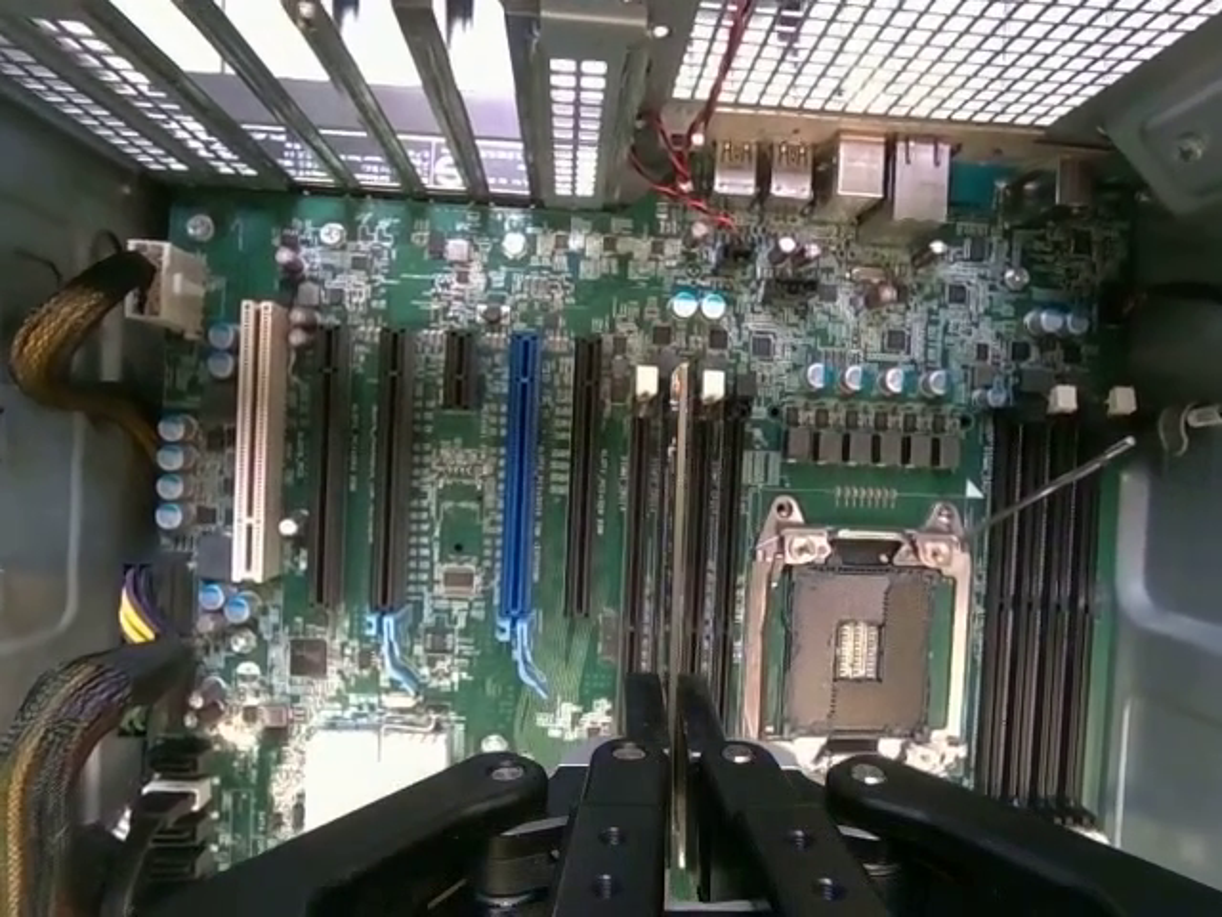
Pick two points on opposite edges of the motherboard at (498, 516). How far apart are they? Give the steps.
Actual size ≈ 27.3 cm
Endpoints: (161, 530), (989, 498)
Size in pixels = √((989 - 161)² + (530 - 498)²) = 829 px
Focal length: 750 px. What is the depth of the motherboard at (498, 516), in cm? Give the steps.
Distance = focal length × actual size / size in pixels = 750 × 27.3 / 829 = 24.7 cm
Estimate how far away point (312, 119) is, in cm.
18.7
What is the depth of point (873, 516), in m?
0.253
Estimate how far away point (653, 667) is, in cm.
24.7
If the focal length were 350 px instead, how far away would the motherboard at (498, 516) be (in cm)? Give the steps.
Distance = focal length × actual size / size in pixels = 350 × 27.3 / 829 = 11.5 cm
